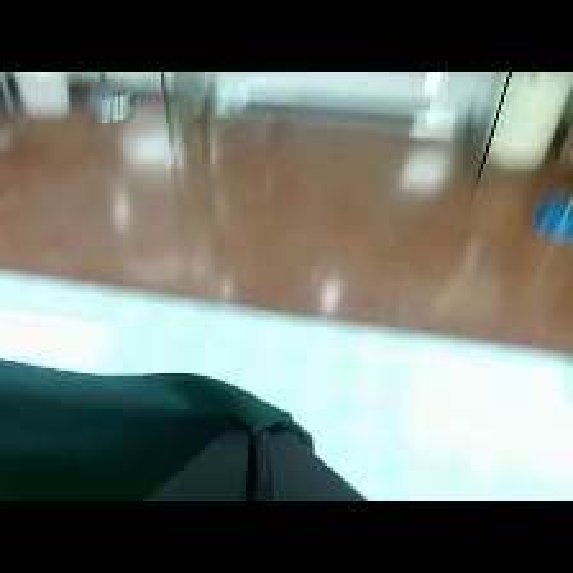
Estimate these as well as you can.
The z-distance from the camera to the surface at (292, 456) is 15.6 cm.
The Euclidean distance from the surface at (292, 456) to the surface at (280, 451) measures 0.5 cm.
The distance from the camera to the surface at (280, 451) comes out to 16.0 cm.
